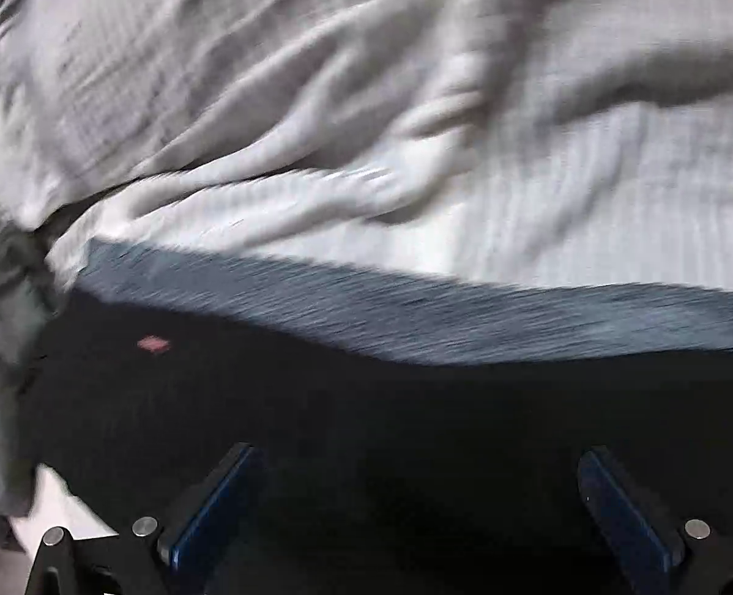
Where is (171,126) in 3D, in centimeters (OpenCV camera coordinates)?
(-16.2, -14.2, 25.9)

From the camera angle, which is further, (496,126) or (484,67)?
(496,126)

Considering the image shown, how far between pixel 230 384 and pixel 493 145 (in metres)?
0.21

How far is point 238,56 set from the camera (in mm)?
209

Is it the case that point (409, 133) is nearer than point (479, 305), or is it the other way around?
point (479, 305)

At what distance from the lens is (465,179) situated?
24.1 cm

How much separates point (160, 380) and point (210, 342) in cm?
4.5

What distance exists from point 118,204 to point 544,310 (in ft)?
1.34

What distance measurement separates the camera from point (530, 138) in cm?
20.3

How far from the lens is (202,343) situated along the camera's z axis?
220 mm

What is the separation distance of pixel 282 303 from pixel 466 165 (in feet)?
0.48

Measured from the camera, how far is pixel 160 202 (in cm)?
31.2

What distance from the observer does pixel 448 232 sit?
0.781 ft

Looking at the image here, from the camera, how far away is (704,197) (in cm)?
16.4

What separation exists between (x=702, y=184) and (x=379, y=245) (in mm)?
222

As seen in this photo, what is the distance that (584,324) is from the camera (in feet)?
0.53

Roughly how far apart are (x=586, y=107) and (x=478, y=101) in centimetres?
6.6

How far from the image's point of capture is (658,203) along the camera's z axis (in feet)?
0.58

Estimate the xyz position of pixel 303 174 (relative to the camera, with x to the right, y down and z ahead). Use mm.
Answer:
(-46, -86, 254)

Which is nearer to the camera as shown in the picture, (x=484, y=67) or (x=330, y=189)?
(x=484, y=67)

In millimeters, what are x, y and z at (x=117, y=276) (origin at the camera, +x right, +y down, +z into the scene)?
(-200, -22, 255)
